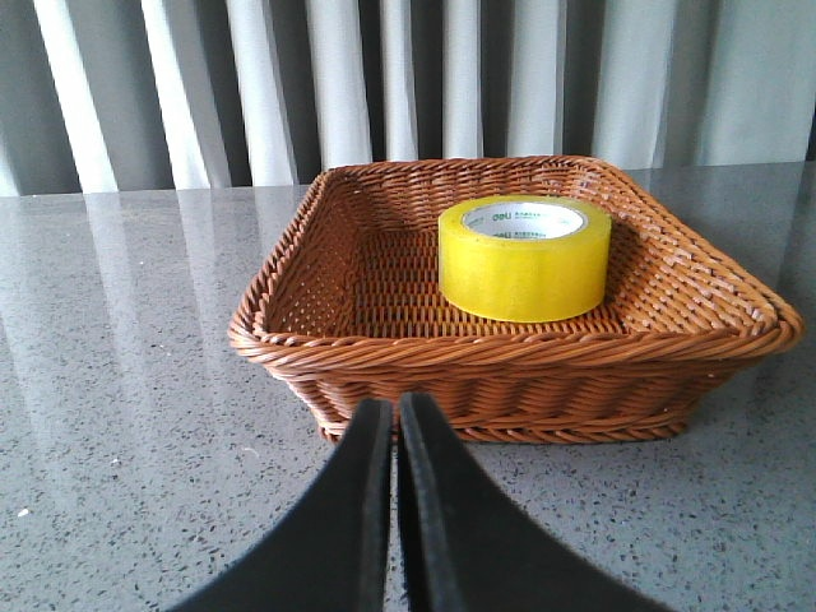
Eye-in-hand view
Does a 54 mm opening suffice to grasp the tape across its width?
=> no
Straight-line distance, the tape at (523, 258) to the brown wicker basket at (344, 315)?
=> 120 mm
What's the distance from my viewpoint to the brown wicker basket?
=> 400 mm
